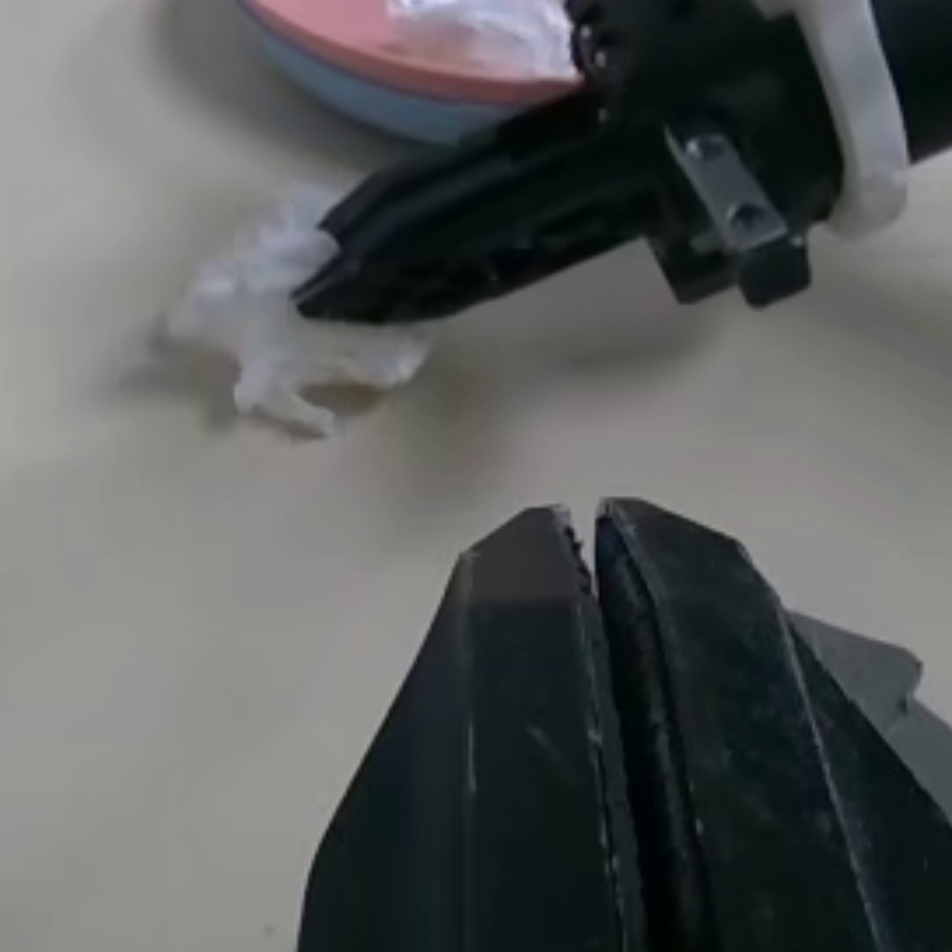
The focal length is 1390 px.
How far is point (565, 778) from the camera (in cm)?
6.5
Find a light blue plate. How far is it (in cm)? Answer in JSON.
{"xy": [351, 92], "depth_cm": 35.6}
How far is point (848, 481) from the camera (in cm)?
28.4
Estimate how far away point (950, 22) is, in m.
0.259
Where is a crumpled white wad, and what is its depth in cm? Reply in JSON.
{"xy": [278, 320], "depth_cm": 28.6}
